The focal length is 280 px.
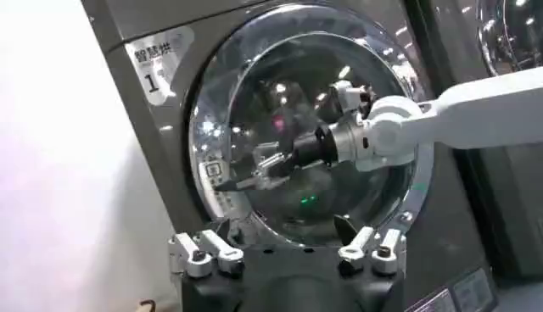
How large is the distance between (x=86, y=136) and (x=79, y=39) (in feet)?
1.278

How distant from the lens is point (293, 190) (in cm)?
59.1

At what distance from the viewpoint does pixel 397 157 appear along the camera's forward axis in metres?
0.432

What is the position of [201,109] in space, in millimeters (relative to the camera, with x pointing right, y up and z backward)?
(-124, 84, -508)

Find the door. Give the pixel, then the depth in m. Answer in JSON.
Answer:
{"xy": [255, 77], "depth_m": 0.555}

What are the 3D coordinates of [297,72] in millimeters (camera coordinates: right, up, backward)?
(59, 178, -594)

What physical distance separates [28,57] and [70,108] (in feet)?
0.763

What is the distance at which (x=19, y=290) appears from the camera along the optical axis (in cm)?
102.6

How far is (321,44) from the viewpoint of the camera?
568 mm

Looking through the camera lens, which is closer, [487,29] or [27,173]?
[487,29]

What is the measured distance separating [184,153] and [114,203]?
2.617 feet

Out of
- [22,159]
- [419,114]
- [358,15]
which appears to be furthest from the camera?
[22,159]

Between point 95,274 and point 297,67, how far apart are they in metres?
1.111

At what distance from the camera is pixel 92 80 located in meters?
1.116

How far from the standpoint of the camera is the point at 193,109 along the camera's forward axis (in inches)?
19.93

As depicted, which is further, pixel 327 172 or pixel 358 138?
pixel 327 172

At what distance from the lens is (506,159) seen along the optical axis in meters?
0.632

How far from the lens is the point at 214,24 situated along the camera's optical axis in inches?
20.71
